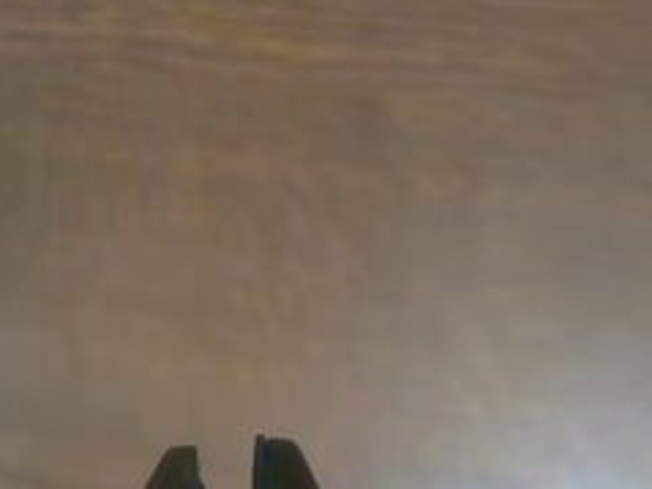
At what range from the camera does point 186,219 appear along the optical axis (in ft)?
0.991

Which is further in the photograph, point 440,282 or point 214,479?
point 440,282

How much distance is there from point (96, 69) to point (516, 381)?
177mm

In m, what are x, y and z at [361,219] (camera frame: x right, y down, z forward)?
(0.011, -0.009, 0.303)

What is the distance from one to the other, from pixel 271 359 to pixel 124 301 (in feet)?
0.179

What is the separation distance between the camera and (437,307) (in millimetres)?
308

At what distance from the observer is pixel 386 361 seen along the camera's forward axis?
310 millimetres

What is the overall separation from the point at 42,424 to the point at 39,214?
7.5cm

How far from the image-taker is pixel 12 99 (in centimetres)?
29.5

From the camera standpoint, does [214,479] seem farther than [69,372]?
No

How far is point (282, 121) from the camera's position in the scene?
11.74 inches

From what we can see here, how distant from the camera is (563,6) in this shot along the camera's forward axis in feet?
0.970

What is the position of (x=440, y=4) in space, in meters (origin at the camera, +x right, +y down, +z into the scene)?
(0.037, -0.080, 0.294)

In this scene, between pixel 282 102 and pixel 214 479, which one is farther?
pixel 282 102

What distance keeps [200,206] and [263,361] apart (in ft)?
0.189

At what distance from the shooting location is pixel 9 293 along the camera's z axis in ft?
0.997

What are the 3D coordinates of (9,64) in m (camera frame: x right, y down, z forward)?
(-0.110, -0.062, 0.293)

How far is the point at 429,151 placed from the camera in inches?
11.84

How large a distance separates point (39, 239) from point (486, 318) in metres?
0.155

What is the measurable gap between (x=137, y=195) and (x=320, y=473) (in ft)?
0.377

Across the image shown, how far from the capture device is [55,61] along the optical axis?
0.293 meters
